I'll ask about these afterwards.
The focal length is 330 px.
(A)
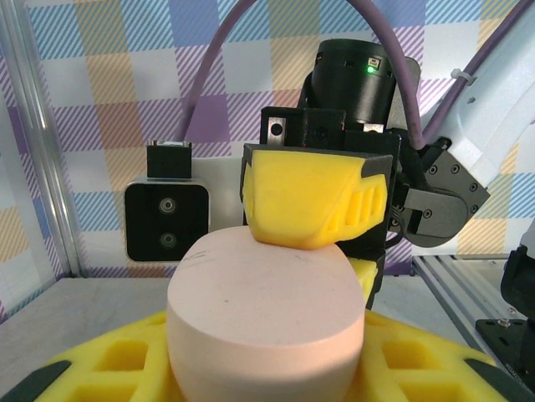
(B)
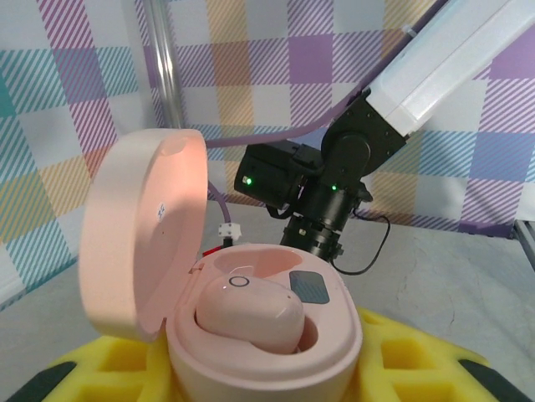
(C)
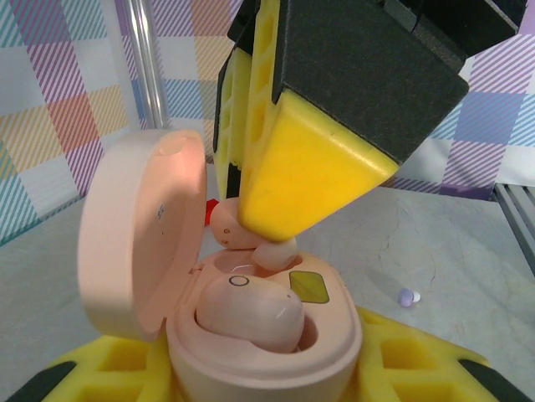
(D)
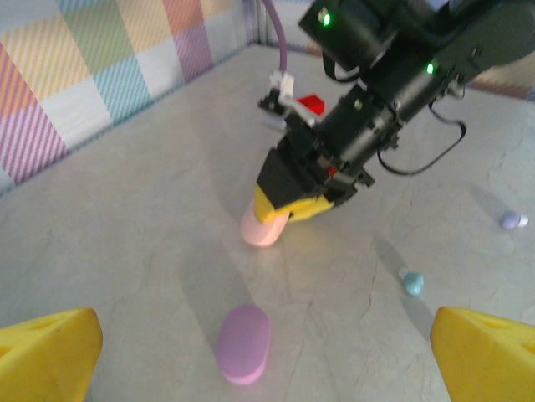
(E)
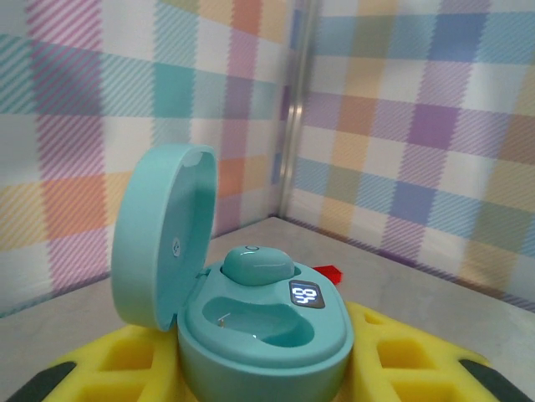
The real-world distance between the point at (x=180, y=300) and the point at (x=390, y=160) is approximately 776 mm.
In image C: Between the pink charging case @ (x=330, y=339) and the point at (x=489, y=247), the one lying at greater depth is the point at (x=489, y=247).
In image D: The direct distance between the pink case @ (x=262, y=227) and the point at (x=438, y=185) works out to 228 mm.
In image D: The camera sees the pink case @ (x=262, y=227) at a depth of 330 mm.
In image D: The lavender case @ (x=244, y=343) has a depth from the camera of 256 mm.
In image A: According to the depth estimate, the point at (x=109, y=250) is 733 mm from the camera.
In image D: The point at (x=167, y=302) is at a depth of 314 mm.
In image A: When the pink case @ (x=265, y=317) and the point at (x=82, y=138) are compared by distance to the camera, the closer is the pink case @ (x=265, y=317).
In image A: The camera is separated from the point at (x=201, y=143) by 646 mm.
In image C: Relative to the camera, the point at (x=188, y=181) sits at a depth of 88 mm.
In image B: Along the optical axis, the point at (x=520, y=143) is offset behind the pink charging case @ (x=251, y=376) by 513 mm.
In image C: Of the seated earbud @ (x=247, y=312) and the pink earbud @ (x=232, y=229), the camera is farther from the pink earbud.
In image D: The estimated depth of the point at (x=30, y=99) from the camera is 449 mm.
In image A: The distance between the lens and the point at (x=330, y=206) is 83 mm.
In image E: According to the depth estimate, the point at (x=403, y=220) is 779 mm from the camera.
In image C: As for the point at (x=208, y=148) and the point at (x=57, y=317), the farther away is the point at (x=208, y=148).
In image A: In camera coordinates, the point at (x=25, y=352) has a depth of 463 mm.
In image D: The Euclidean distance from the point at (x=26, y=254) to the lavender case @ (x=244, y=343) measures 281 mm.
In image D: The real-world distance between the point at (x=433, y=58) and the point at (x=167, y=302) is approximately 298 mm.
